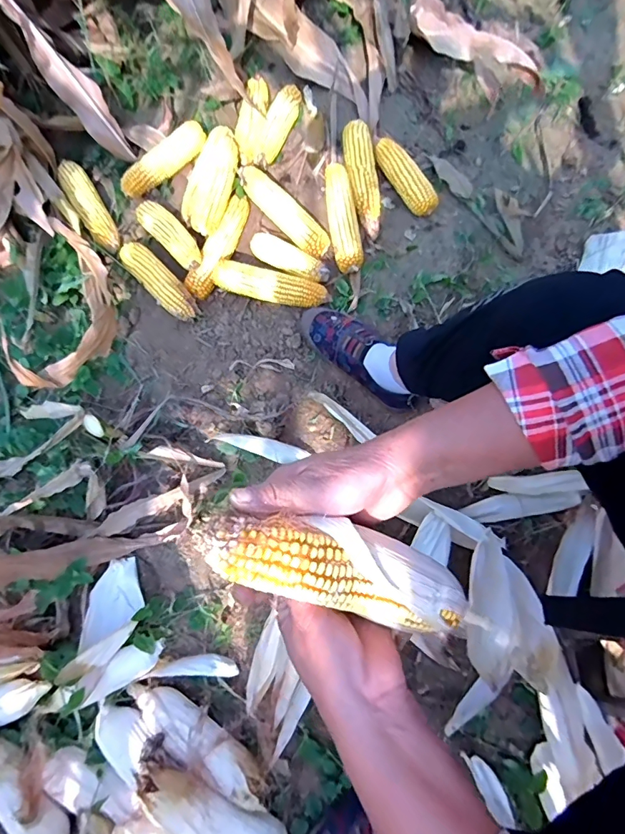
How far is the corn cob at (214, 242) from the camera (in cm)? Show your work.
Edges: (247, 197), (192, 294)
Real size ≈ 20.8 cm
Size in pixels = √((247 - 192)² + (294 - 197)²) = 112 px
Focal length ≈ 450 px
Distance from the camera = focal length × real size / size in pixels = 450 × 20.8 / 112 = 83.6 cm
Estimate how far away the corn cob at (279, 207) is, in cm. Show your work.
Edges: (241, 169), (326, 254)
Real size ≈ 22.0 cm
Size in pixels = √((326 - 241)² + (254 - 169)²) = 120 px
Distance from the camera = focal length × real size / size in pixels = 450 × 22.0 / 120 = 82.5 cm
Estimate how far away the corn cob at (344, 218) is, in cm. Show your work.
Edges: (332, 162), (351, 273)
Real size ≈ 21.0 cm
Size in pixels = √((351 - 332)² + (273 - 162)²) = 113 px
Distance from the camera = focal length × real size / size in pixels = 450 × 21.0 / 113 = 83.6 cm
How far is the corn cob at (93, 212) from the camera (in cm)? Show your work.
Edges: (62, 160), (115, 253)
Real size ≈ 20.5 cm
Size in pixels = √((115 - 62)² + (253 - 160)²) = 107 px
Distance from the camera = focal length × real size / size in pixels = 450 × 20.5 / 107 = 86.2 cm
